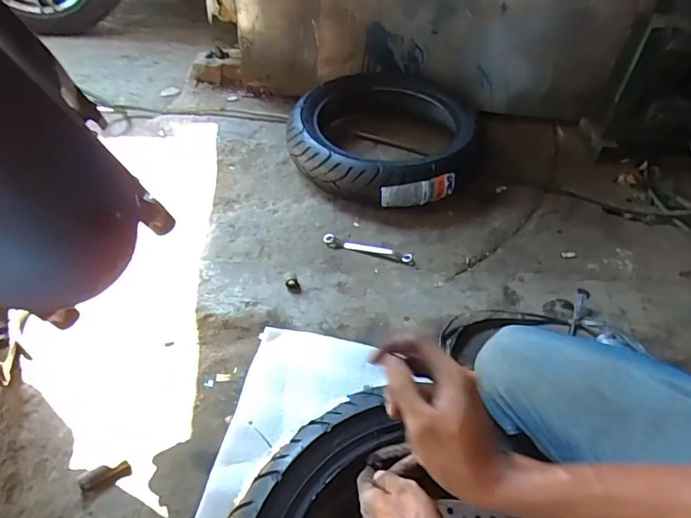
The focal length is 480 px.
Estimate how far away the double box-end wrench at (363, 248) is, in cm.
103.3
